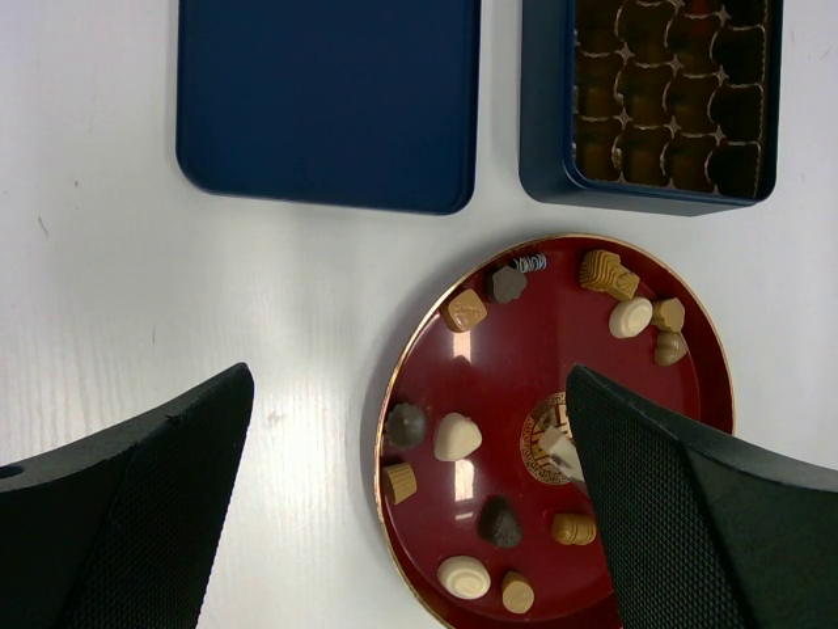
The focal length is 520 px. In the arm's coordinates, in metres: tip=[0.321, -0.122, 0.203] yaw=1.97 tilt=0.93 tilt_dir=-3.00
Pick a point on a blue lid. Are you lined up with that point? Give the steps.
Blue lid: at (318, 101)
Going straight down, the gripper lands at: (314, 349)
Gap right in the picture ≈ 0.001 m
Gap up in the picture ≈ 0.158 m
Picture right, in the arm's axes = (cos(yaw), sin(yaw)) = (cos(1.97), sin(1.97)) = (-0.389, 0.921)
Picture up, in the arm's axes = (-sin(yaw), cos(yaw)) = (-0.921, -0.389)
Move = gap right × picture right + gap up × picture up = 0.001 × (-0.389, 0.921) + 0.158 × (-0.921, -0.389) = (-0.146, -0.061) m
Goal = tip + move = (0.321, -0.122) + (-0.146, -0.061) = (0.175, -0.183) m
Distance to move = √((-0.146)² + (-0.061)²) = 0.158 m
Lined up (within 0.02 m)? 0.158 ≥ 0.02, so no
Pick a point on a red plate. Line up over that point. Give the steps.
Red plate: at (499, 374)
Going straight down, the gripper lands at: (314, 349)
Gap right in the picture ≈ 0.130 m
Gap up in the picture ≈ -0.019 m
Picture right, in the arm's axes = (cos(yaw), sin(yaw)) = (cos(1.97), sin(1.97)) = (-0.389, 0.921)
Picture up, in the arm's axes = (-sin(yaw), cos(yaw)) = (-0.921, -0.389)
Move = gap right × picture right + gap up × picture up = 0.130 × (-0.389, 0.921) + (-0.019) × (-0.921, -0.389) = (-0.033, 0.127) m
Goal = tip + move = (0.321, -0.122) + (-0.033, 0.127) = (0.288, 0.005) m
Distance to move = √((-0.033)² + 0.127²) = 0.131 m
Lined up already (within 0.02 m)? 0.131 ≥ 0.02, so no
